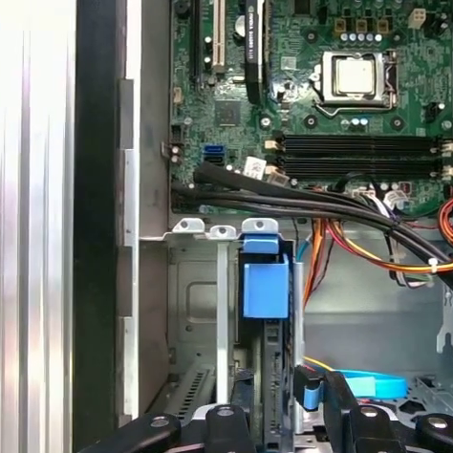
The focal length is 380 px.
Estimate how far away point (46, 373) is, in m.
0.331
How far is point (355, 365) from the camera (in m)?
0.338
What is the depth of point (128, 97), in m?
0.171
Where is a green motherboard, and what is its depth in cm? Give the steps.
Location: (216, 119)
Edges: (173, 93), (452, 93)
Apparent span = 452 - 173 = 279 px
True span ≈ 24.2 cm
Depth = focal length · true span / apparent span = 380 · 24.2 / 279 = 33.0 cm
